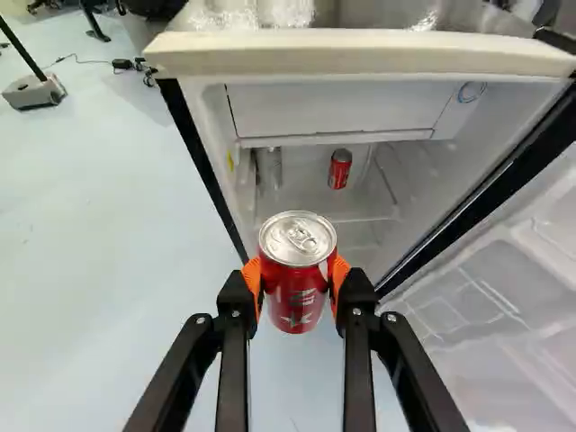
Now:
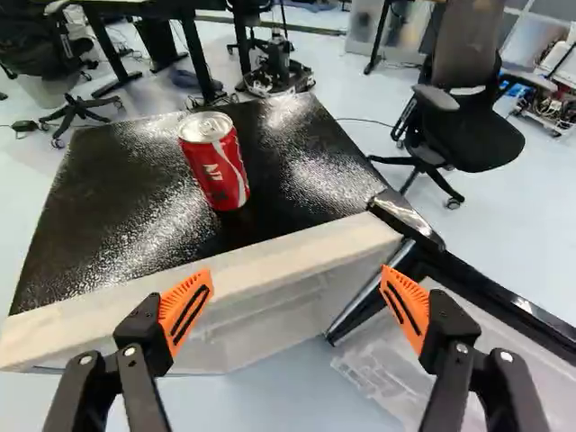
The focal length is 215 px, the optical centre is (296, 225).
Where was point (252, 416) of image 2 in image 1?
[283, 344]
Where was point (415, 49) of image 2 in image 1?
hidden
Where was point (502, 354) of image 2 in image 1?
moved
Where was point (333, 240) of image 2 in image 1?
[501, 43]
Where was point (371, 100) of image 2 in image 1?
hidden
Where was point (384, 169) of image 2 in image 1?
hidden
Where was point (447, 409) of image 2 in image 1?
on the gripper
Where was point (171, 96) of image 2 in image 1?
hidden
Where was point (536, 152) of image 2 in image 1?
out of view
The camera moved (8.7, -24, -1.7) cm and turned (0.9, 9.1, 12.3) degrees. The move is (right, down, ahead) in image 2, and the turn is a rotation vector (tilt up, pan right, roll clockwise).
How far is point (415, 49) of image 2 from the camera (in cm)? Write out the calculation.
Match in image 1: hidden, so can't triangulate
Depth by eye ≈ 257.1 cm
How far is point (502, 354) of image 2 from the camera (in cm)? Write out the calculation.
Match in image 1: it moved, so can't triangulate
Depth by eye ≈ 10.0 cm
